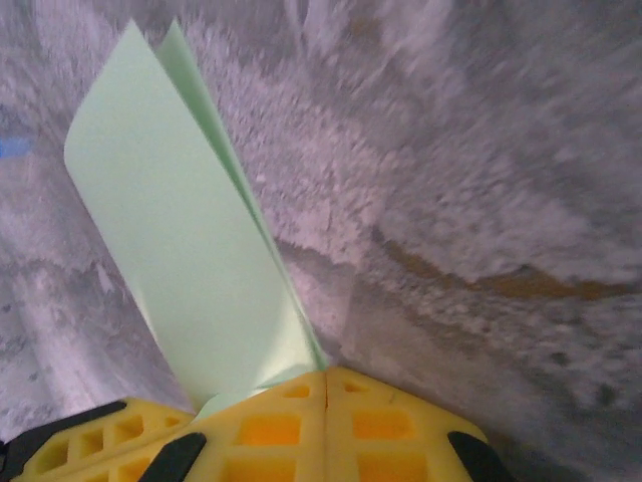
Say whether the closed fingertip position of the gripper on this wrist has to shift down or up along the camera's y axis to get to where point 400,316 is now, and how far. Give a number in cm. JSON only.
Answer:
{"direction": "up", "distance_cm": 2.1}

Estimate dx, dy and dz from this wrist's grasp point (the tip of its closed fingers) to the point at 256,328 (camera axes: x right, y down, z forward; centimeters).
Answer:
(-2.0, -1.1, 1.8)

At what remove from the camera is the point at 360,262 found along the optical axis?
0.078 meters

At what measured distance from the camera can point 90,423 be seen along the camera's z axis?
0.149m

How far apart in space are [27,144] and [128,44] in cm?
18.2

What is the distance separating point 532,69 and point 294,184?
0.162ft

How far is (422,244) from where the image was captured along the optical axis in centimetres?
6.7

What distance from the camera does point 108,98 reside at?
13.6cm

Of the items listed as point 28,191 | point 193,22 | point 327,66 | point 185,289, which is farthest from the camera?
point 28,191

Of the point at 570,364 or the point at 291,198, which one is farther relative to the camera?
the point at 291,198

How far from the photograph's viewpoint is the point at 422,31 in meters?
0.056

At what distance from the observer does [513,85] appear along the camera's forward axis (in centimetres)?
5.1

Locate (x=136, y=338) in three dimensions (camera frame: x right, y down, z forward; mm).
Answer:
(-96, 50, 201)

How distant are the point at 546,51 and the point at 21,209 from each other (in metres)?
0.398

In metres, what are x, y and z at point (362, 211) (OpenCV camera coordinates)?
(0.008, -0.006, 0.074)

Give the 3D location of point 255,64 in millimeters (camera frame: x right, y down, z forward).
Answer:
(-14, -37, 83)

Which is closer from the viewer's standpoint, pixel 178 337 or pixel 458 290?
pixel 458 290

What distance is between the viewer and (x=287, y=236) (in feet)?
0.301

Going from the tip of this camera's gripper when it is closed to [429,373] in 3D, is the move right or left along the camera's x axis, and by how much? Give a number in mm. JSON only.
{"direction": "right", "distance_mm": 19}

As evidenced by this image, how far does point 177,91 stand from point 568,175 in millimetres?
94

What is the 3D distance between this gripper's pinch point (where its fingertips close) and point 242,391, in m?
0.047

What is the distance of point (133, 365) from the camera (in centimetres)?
22.0

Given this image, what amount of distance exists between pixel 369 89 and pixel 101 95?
4.64 inches

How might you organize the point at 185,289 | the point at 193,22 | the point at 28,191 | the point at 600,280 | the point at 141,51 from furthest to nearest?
the point at 28,191 > the point at 185,289 > the point at 141,51 > the point at 193,22 > the point at 600,280

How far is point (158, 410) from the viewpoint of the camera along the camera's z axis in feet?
0.505
